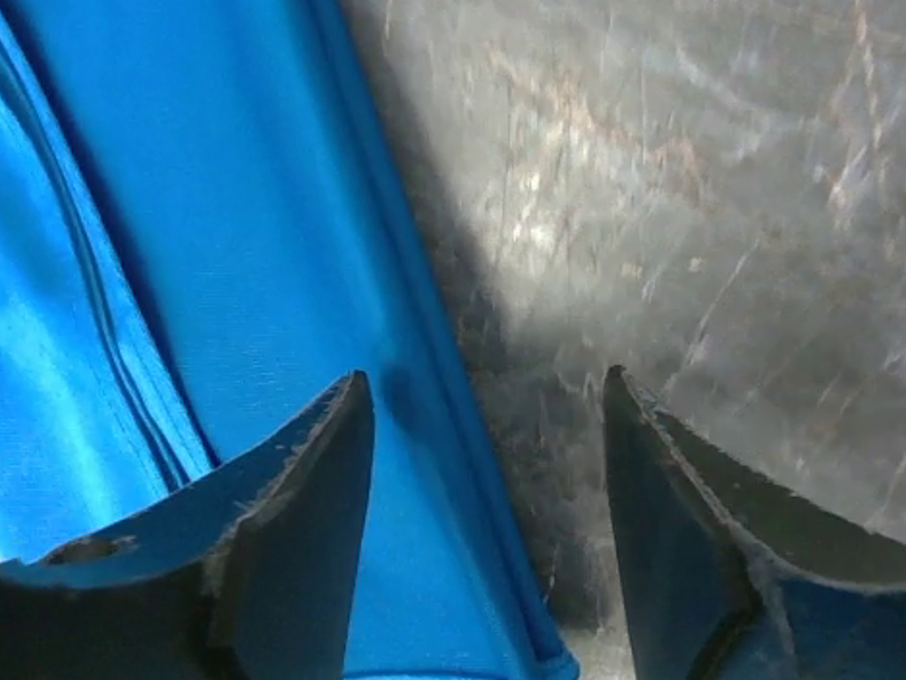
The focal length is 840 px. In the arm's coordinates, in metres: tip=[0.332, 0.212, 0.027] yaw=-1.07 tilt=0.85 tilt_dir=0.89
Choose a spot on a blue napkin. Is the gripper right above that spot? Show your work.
Blue napkin: at (37, 16)
Going straight down, the gripper lands at: (528, 371)
Error right in the picture ≈ -0.127 m
Error up in the picture ≈ 0.079 m
Picture right, in the arm's axes = (cos(yaw), sin(yaw)) = (cos(-1.07), sin(-1.07)) = (0.480, -0.877)
Picture up, in the arm's axes = (-sin(yaw), cos(yaw)) = (0.877, 0.480)
Move = error right × picture right + error up × picture up = -0.127 × (0.480, -0.877) + 0.079 × (0.877, 0.480) = (0.008, 0.149) m
New position = tip + move = (0.332, 0.212) + (0.008, 0.149) = (0.340, 0.361) m
Distance to move = √(0.008² + 0.149²) = 0.149 m
Lined up (within 0.02 m)? 0.149 ≥ 0.02, so no
